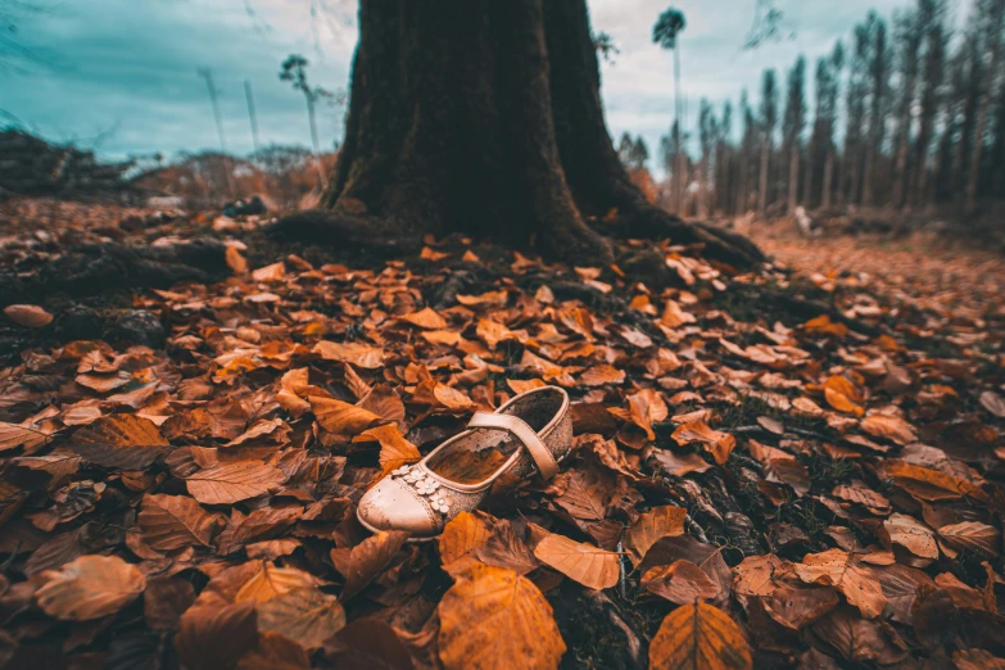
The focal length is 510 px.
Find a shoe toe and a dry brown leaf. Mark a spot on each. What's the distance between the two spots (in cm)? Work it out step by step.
Shoe toe: at (394, 510), depth ≈ 34.9 cm
Dry brown leaf: at (90, 588), depth ≈ 27.3 cm
Difference across the image ≈ 14.8 cm
Depth difference = 34.9 - 27.3 = 7.6 cm
Distance = √(difference across the image² + depth difference²) = √(14.8² + 7.6²) = 16.6 cm
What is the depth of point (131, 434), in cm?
38.2
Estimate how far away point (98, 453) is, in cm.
36.5
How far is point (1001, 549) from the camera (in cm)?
38.9
